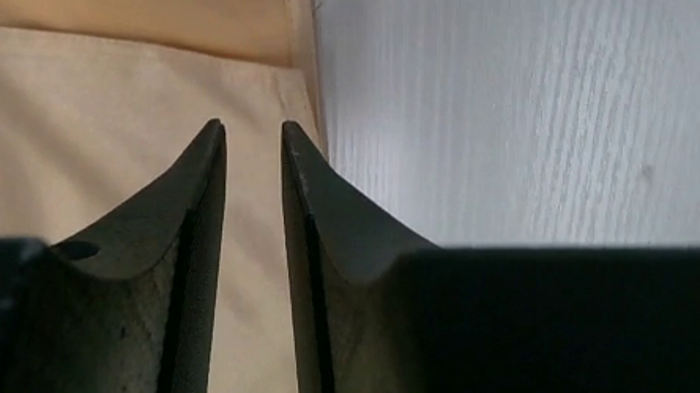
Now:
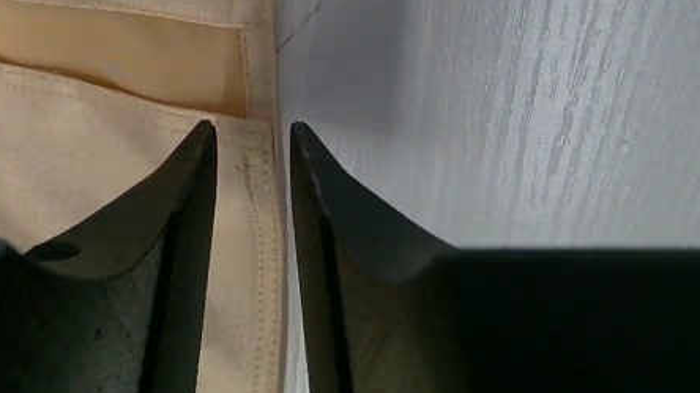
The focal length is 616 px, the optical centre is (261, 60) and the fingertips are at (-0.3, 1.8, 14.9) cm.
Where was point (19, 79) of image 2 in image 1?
[113, 49]
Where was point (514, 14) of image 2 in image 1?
out of view
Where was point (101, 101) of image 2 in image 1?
[177, 61]
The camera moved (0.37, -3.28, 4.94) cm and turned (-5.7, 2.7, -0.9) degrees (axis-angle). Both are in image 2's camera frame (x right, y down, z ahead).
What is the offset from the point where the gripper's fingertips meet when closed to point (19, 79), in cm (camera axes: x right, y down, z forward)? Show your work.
In image 1: (113, 49)
Lens distortion: small
Without the rotation = (113, 49) rotated by (5.7, -2.7, 0.9) degrees = (81, -16)
Disparity in y = -16 - 79 = -95 px
Pixels from centre = -16 - 60 = -76 px
Depth = (focal length * move down - pixels from centre * move ahead) / disparity = (616 * (-3.28) - (-76) * 4.94) / (-95) = (-2020.48 - (-375.44)) / (-95) = -1645.04 / (-95) = 17.3 cm
Right of the camera = (x - centre x) * depth / focal length = (19 - 261) * 17.3 / 616 = -6.8 cm
Down from the camera = (y - centre y) * depth / focal length = (79 - 60) * 17.3 / 616 = 0.5 cm
Offset = (right, down, depth) - fingertips = (-6.8, 0.5, 17.3) - (-0.3, 1.8, 14.9) = (-6.5, -1.3, 2.4) cm
Between the fingers? no
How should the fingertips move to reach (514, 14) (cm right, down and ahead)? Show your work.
In image 1: out of view, so can't triangulate
Estimated depth ~ 13.5 cm
Right of the camera = (x - centre x) * depth / focal length = (514 - 261) * 13.5 / 616 = 5.5 cm
Down from the camera = (y - centre y) * depth / focal length = (14 - 60) * 13.5 / 616 = -1.0 cm
Offset = (right, down, depth) - fingertips = (5.5, -1.0, 13.5) - (-0.3, 1.8, 14.9) = (5.8, -2.8, -1.4) cm
Between the fingers? no
